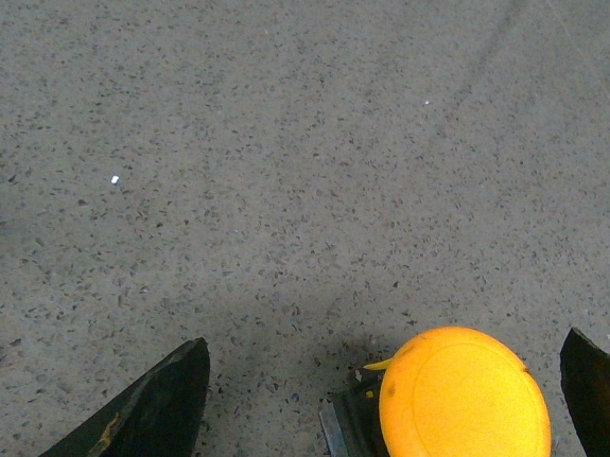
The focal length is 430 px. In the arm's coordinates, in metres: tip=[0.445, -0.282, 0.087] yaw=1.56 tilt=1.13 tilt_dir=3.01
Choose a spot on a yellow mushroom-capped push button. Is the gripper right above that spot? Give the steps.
Yellow mushroom-capped push button: pixel (467, 418)
Spot straight below the gripper: (325, 399)
Gap right in the picture ~ 0.011 m
Gap up in the picture ~ -0.021 m
Picture right, in the arm's axes = (cos(yaw), sin(yaw)) = (cos(1.56), sin(1.56)) = (0.011, 1.000)
Picture up, in the arm's axes = (-sin(yaw), cos(yaw)) = (-1.000, 0.011)
Move = gap right * picture right + gap up * picture up = 0.011 * (0.011, 1.000) + (-0.021) * (-1.000, 0.011) = (0.021, 0.011) m
New position = tip + move = (0.445, -0.282) + (0.021, 0.011) = (0.466, -0.271) m
Length of the move = sqrt(0.021**2 + 0.011**2) = 0.024 m
Lined up (within 0.02 m)? 0.024 >= 0.02, so no
